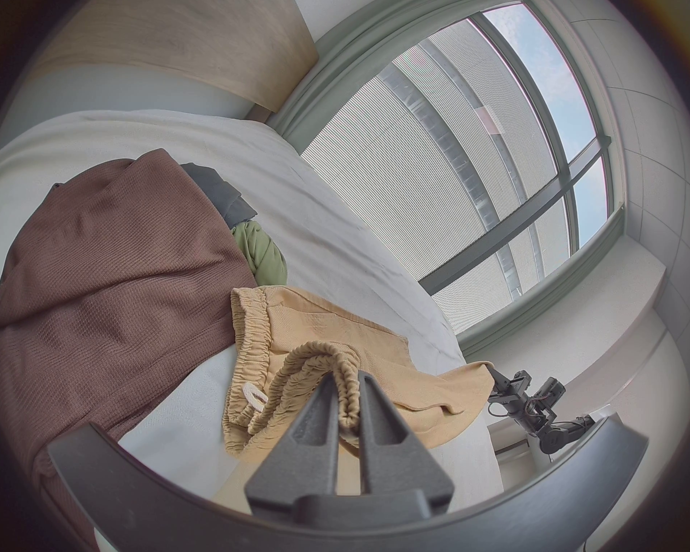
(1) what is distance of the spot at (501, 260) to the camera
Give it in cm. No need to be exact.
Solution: 126cm
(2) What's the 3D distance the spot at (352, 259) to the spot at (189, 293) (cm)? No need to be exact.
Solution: 47cm
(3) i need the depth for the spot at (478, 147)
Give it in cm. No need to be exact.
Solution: 92cm
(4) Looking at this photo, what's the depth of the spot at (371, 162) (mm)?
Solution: 1029mm
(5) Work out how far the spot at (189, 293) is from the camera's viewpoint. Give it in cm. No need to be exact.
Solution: 14cm
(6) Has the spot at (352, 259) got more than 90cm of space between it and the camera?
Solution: No
